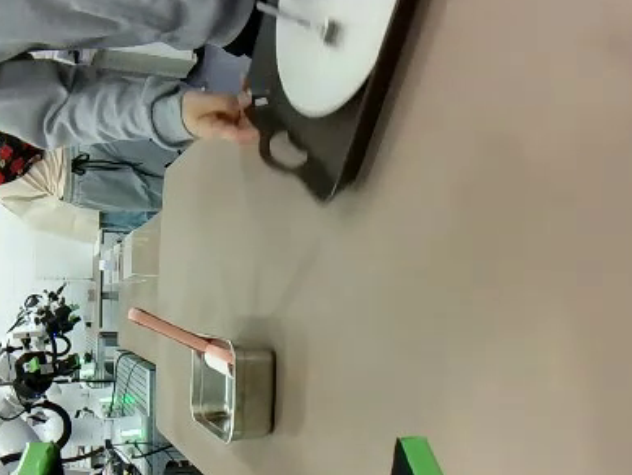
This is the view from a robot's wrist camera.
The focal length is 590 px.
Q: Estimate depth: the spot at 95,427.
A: It's 84.6 in away.
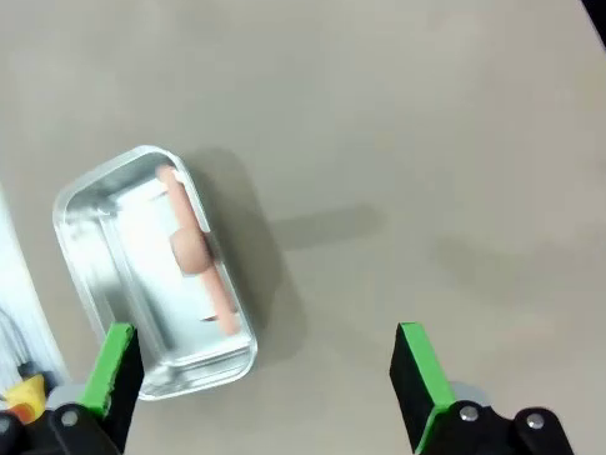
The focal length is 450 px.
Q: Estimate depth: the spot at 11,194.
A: It's 16.3 in away.
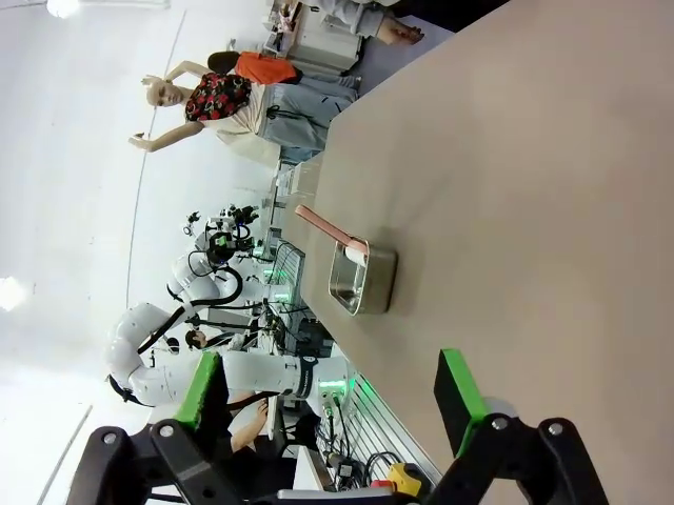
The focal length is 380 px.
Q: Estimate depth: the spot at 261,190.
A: It's 195.4 in away.
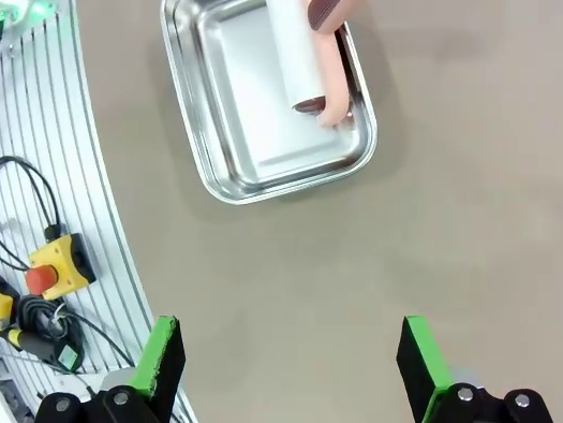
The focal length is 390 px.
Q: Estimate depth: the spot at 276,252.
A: It's 12.9 in away.
